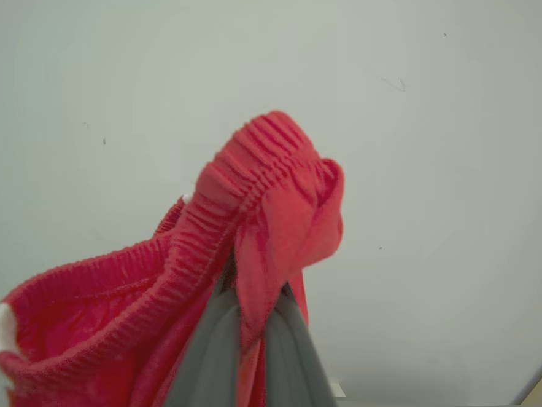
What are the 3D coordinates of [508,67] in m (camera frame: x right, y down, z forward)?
(0.399, -0.229, 0.519)

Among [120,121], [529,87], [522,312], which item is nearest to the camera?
[120,121]

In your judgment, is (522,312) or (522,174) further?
(522,312)

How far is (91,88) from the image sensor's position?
0.423 m

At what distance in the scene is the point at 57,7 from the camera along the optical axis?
1.280ft

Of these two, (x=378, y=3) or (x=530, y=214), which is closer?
(x=378, y=3)

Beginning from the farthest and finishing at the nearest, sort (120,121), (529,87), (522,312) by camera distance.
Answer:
1. (522,312)
2. (529,87)
3. (120,121)

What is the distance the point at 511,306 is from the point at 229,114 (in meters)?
0.765

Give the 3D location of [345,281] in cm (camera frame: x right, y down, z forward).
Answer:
(14.6, 15.5, 58.6)

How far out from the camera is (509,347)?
732mm

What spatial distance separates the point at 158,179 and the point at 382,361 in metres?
0.629

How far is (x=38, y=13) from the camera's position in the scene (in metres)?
0.388

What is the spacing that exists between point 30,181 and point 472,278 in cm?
85.0

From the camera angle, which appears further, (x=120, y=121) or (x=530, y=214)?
(x=530, y=214)

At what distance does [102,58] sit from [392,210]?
1.730ft

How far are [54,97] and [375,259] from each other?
59.9 cm

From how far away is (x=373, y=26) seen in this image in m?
0.468

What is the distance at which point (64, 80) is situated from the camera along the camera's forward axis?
1.357 ft

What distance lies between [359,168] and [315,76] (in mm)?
165

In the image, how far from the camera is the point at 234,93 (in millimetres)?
459

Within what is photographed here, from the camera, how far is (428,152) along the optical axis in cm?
54.0

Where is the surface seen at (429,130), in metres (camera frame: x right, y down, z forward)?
(0.270, -0.125, 0.528)

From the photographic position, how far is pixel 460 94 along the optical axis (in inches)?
20.44
